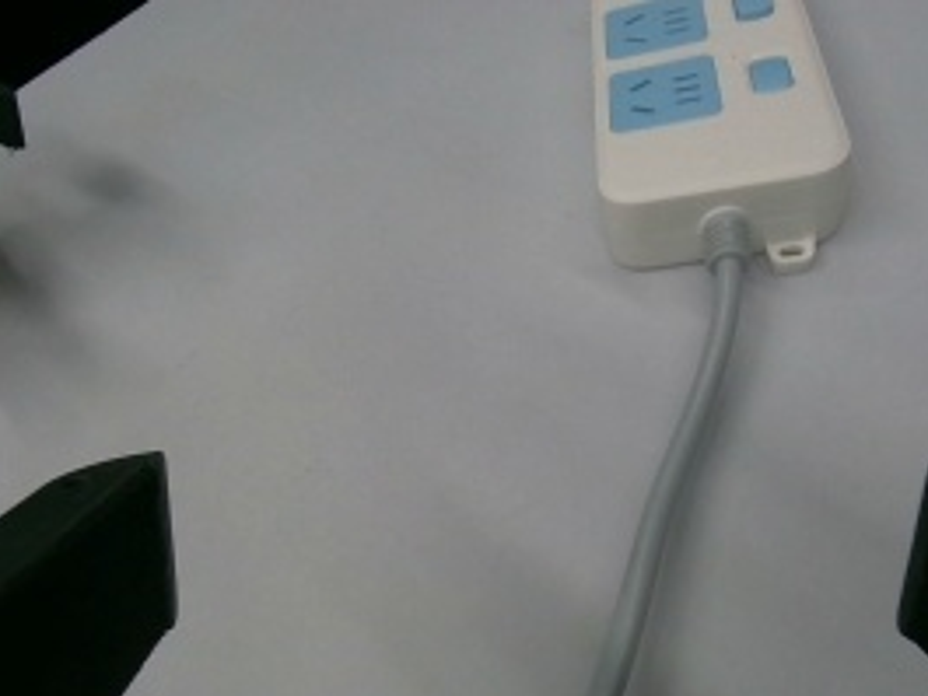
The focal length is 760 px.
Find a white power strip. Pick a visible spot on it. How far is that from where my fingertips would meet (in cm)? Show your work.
Where the fingertips would meet: at (517, 463), depth ≈ 11.2 cm
White power strip: at (719, 124), depth ≈ 22.8 cm
Ahead = object depth − fingertip depth = 22.8 − 11.2 = 11.6 cm
Right of the fingertips ≈ 7.0 cm
Down from the fingertips ≈ -9.5 cm
Straight-line distance = √(ahead² + right² + down²) = √(11.6² + 7.0² + (-9.5)²) = 16.5 cm
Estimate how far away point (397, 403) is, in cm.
24.1
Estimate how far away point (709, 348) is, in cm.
20.8
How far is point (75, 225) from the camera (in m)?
0.372
